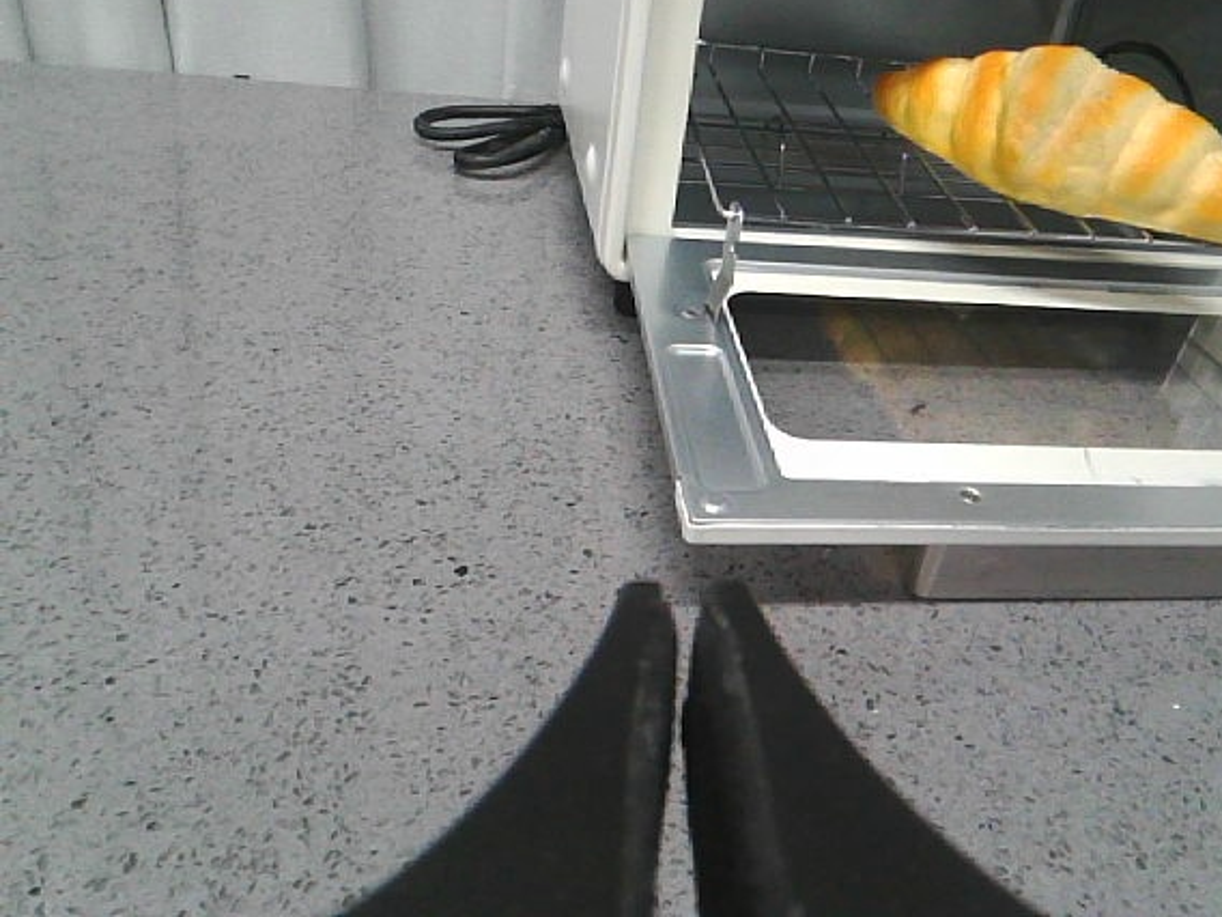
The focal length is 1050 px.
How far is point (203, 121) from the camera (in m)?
0.554
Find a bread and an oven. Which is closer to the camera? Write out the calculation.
Bread: at (1063, 132), depth ≈ 37.2 cm
Oven: at (906, 358), depth ≈ 42.8 cm
Compare the depths: 37.2 < 42.8
Closer: bread
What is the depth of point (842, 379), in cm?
40.8
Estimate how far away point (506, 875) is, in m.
0.061
